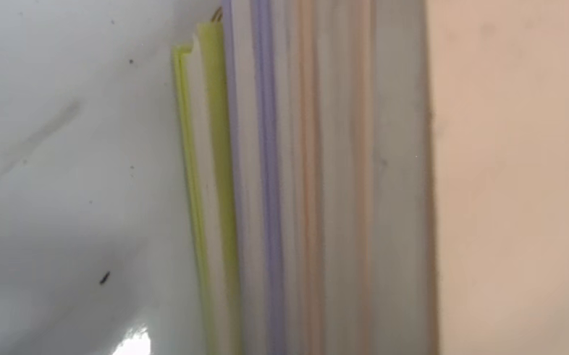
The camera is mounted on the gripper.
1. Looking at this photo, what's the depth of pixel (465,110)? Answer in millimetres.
68 mm
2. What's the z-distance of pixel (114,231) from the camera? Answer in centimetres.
11.1 cm
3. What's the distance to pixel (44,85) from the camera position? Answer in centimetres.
9.8 cm
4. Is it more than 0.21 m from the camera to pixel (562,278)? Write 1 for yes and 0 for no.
0
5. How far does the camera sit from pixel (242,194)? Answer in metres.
0.106 m
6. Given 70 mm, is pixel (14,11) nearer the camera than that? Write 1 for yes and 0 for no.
0
